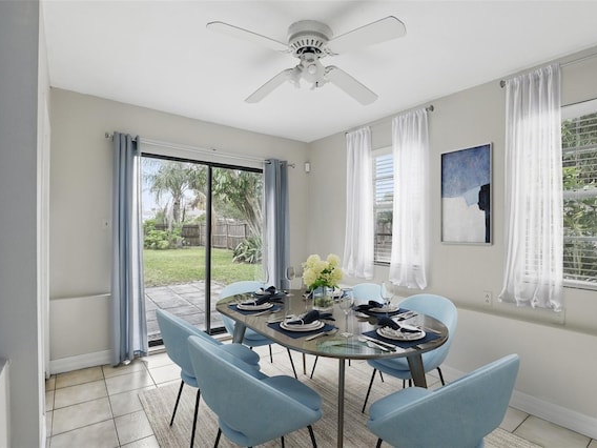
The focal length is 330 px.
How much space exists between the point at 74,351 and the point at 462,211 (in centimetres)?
391

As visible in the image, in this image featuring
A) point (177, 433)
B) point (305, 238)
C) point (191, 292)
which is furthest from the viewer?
point (305, 238)

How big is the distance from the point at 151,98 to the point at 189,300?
2332 millimetres

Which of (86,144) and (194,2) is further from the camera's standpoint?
(86,144)

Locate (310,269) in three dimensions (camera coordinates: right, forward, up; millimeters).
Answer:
(91, 2422, -338)

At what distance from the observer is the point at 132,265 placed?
341 centimetres

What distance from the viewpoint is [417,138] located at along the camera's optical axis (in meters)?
3.37

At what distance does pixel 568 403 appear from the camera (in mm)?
2257

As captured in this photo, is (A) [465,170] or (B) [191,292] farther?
(B) [191,292]

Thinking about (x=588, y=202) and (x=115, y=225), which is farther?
(x=115, y=225)

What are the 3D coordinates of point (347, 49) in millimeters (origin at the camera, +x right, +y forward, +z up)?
(300, 1995, 1062)

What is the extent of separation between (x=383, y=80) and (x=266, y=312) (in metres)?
2.20

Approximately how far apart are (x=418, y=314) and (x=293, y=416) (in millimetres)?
1222

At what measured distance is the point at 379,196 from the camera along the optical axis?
3.95m

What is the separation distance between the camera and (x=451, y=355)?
2.99m

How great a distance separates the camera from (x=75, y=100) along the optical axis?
10.6ft

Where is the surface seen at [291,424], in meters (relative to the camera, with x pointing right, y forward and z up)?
(-0.03, 1.44, -0.88)

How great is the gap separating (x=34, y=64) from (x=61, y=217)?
7.52 feet

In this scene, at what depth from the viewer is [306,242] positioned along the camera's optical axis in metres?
4.96

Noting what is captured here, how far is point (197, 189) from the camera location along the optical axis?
4.10 metres

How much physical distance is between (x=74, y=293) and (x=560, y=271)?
13.8ft

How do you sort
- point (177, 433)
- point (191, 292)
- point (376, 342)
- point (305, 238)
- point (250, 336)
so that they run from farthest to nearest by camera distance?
point (305, 238)
point (191, 292)
point (250, 336)
point (177, 433)
point (376, 342)

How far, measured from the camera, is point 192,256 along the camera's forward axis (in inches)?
159
